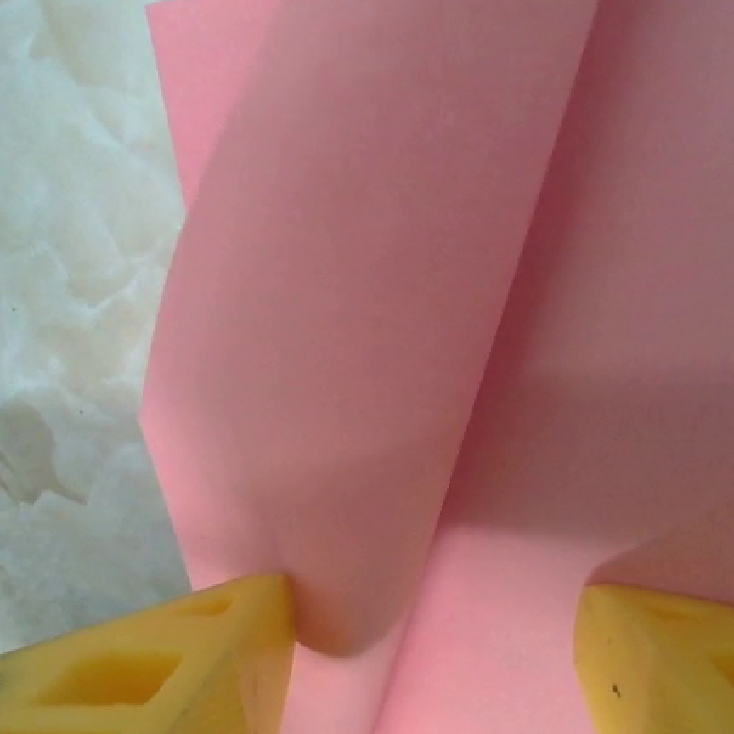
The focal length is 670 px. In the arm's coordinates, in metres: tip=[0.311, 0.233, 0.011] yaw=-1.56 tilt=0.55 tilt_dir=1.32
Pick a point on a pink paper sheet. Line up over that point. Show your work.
Pink paper sheet: at (690, 417)
Spot straight below the gripper: (470, 579)
Error right in the picture ≈ 0.028 m
Error up in the picture ≈ 0.032 m
Picture right, in the arm's axes = (cos(yaw), sin(yaw)) = (cos(-1.56), sin(-1.56)) = (0.011, -1.000)
Picture up, in the arm's axes = (-sin(yaw), cos(yaw)) = (1.000, 0.011)
Move = error right × picture right + error up × picture up = 0.028 × (0.011, -1.000) + 0.032 × (1.000, 0.011) = (0.032, -0.028) m
Target = tip + move = (0.311, 0.233) + (0.032, -0.028) = (0.343, 0.205) m
Distance to move = √(0.032² + (-0.028)²) = 0.043 m
Lined up before moving (within 0.02 m)? 0.043 ≥ 0.02, so no
